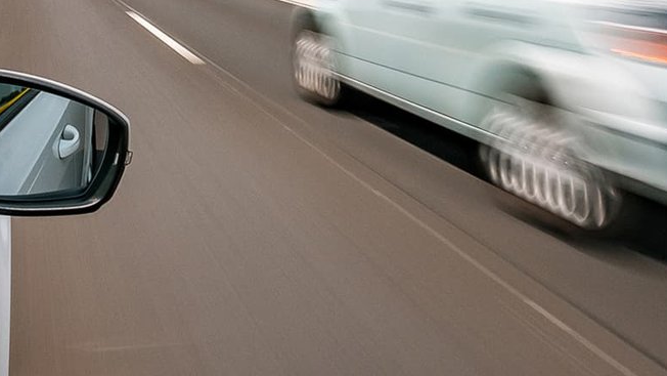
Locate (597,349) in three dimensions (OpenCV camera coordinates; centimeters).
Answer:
(87, 53, 357)

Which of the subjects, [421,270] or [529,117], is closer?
[421,270]

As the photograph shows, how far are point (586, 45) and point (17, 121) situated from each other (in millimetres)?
2950

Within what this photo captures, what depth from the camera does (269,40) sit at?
43.3ft

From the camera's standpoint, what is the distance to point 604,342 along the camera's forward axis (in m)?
3.63

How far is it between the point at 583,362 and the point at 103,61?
8045 mm

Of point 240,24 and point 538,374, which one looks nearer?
point 538,374

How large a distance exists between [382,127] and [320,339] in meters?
4.13

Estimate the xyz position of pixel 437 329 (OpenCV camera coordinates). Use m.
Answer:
(0.35, 0.48, 3.66)

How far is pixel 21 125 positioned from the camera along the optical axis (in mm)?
2589

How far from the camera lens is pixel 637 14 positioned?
14.8ft

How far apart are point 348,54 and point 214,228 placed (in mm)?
3042

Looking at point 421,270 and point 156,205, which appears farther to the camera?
point 156,205

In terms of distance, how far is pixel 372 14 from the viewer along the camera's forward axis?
709cm

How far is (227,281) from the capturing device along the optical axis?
4.10 meters

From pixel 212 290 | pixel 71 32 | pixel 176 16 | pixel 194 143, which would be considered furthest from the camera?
pixel 176 16

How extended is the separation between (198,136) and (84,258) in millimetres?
2730

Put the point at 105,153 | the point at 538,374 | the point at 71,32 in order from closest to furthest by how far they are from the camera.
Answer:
the point at 105,153, the point at 538,374, the point at 71,32

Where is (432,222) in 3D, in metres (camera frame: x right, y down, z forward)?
(0.47, 0.16, 5.01)

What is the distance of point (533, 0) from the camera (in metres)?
5.15

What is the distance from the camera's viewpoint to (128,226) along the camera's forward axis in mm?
4816

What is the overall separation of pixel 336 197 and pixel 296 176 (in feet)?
1.70

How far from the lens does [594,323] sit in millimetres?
3815
